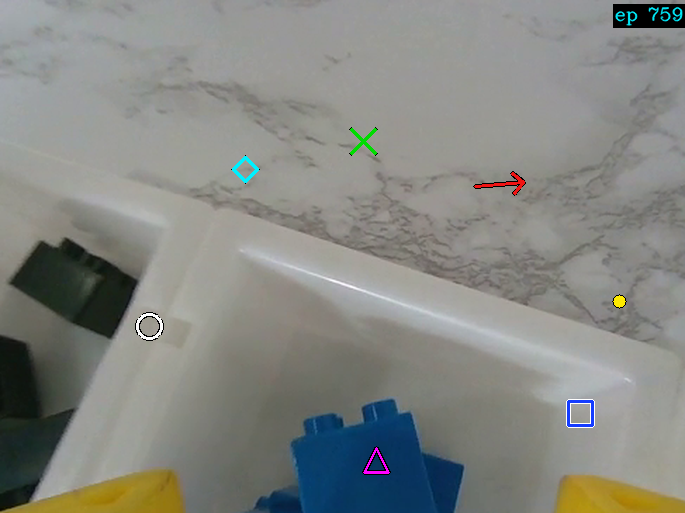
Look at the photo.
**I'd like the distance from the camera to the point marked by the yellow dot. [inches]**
8.1

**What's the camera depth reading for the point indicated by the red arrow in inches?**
9.0

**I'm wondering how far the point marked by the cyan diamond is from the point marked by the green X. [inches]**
2.1

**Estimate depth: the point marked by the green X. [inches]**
9.5

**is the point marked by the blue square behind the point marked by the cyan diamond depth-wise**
no

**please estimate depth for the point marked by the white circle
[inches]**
5.5

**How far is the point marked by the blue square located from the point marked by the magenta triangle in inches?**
2.5

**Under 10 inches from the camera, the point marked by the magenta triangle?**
yes

